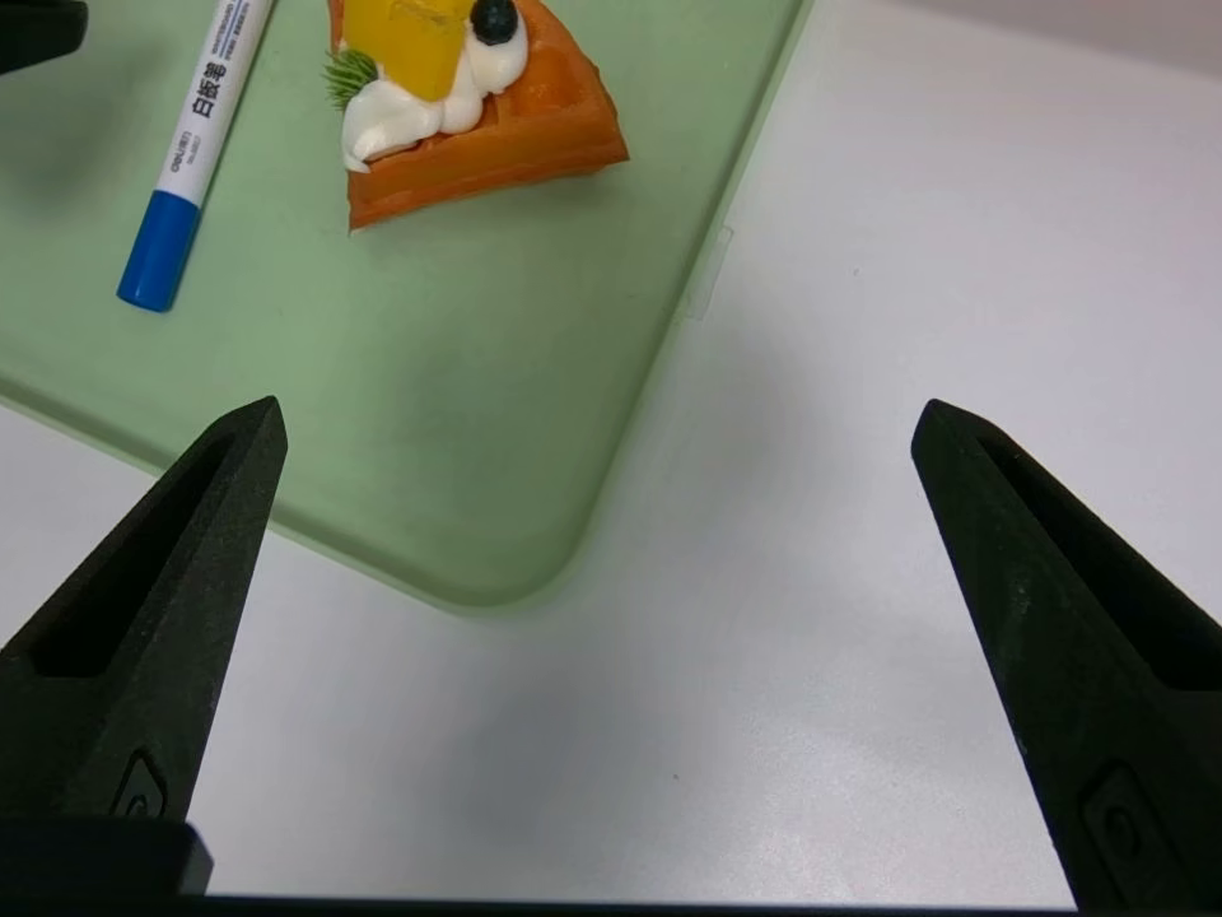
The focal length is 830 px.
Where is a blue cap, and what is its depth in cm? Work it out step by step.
Position in the image: (153, 271)
Endpoints: (141, 307), (180, 197)
Apparent span = sqrt((180 - 141)^2 + (307 - 197)^2) = 117 px
Actual span ≈ 3.9 cm
Depth = focal length * actual span / apparent span = 830 * 3.9 / 117 = 27.7 cm
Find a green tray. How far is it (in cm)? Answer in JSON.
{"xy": [447, 333], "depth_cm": 26.5}
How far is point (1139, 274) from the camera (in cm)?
23.2
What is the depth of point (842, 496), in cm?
23.8
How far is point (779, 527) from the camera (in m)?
0.24
